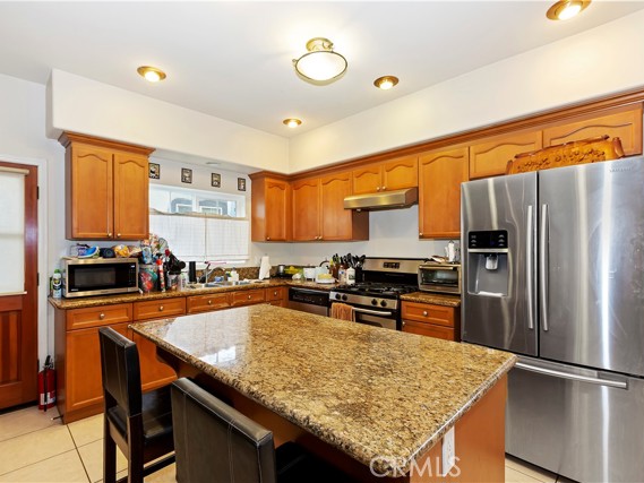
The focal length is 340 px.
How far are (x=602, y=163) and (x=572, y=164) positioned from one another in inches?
16.9

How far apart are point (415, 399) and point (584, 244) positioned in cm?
166

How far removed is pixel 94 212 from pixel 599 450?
393 centimetres

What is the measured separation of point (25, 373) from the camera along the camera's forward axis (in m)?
2.83

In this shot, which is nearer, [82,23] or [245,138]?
[82,23]

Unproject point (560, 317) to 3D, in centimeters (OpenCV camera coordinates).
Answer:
(142, 45, 208)

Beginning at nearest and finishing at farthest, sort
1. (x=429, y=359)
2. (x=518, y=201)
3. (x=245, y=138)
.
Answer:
1. (x=429, y=359)
2. (x=518, y=201)
3. (x=245, y=138)

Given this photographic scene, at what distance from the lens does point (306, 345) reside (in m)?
1.47

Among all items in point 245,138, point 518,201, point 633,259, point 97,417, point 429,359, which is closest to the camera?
point 429,359

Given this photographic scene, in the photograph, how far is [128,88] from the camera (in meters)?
2.98

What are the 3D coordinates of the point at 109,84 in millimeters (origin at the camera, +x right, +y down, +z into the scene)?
(-1862, -1373, 2883)

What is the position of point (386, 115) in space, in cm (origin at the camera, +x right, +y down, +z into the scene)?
(64, -126, 343)

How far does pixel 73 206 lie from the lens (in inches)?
110

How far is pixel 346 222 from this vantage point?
3889 millimetres

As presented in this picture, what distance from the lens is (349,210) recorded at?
12.7 ft

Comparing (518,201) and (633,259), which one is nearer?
(633,259)

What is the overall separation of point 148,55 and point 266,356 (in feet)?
7.96

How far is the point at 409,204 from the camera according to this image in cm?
336

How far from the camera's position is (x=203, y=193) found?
4.08 meters

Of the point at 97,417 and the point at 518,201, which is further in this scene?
the point at 97,417

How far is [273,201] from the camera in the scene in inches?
173

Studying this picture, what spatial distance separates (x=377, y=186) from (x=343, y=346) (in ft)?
8.00

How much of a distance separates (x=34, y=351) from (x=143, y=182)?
1.76m
